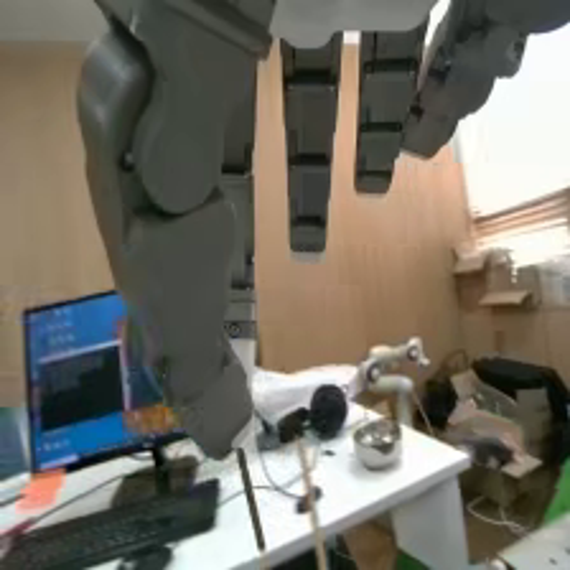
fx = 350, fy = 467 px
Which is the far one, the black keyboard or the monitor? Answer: The monitor.
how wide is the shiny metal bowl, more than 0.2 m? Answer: No.
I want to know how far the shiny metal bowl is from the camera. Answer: Approximately 0.754 m.
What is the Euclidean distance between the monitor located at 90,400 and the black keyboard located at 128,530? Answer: Approximately 0.297 m.
